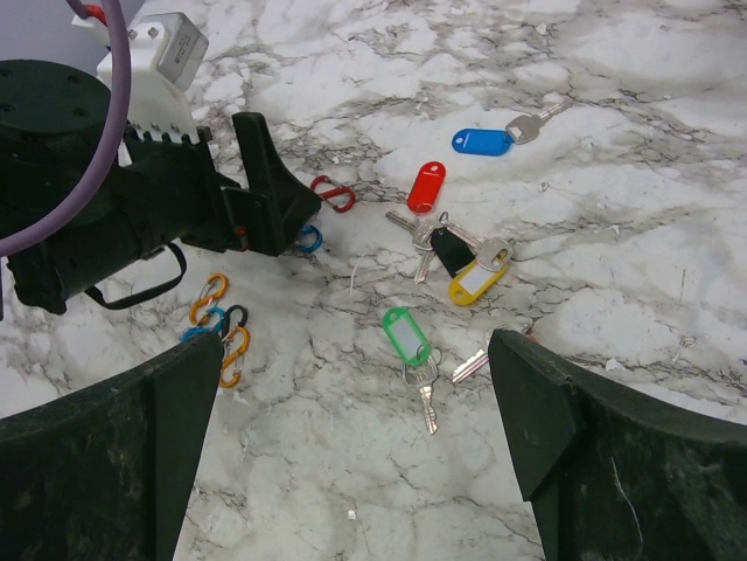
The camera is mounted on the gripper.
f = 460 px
Suppose the robot spins its wrist half a turn around the camera's viewing axis. Would the red clip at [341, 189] then appear left or right of the blue-tagged key at [470, 140]?
=> Right.
Sliding a ruler held flat across the picture from its top edge downward, which of the blue-tagged key at [470, 140] or the green-tagged key at [403, 332] does the ruler reach first?
=> The blue-tagged key.
After turning the image a quarter turn counterclockwise, would the blue-tagged key at [470, 140] sit above or below the red clip?
=> Above.
